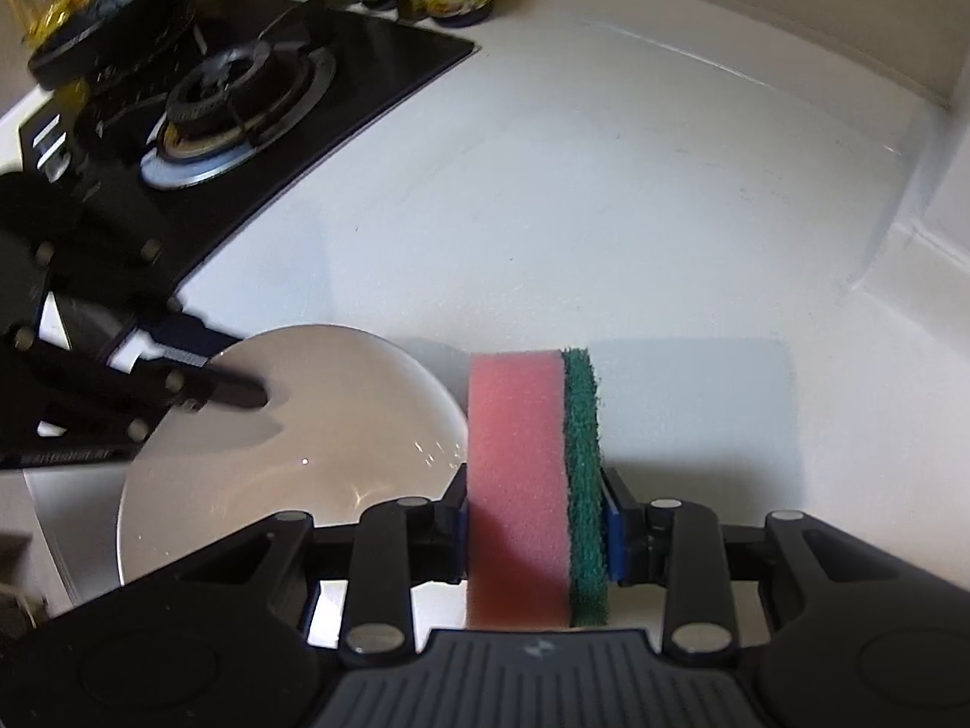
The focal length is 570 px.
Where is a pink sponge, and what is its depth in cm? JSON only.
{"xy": [519, 545], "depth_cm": 10.9}
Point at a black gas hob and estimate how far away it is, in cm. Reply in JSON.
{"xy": [365, 61], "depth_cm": 42.9}
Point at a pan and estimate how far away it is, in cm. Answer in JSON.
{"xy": [115, 31], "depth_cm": 45.8}
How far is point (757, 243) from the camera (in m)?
0.297
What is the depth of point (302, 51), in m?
0.425
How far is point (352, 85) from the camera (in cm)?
41.1
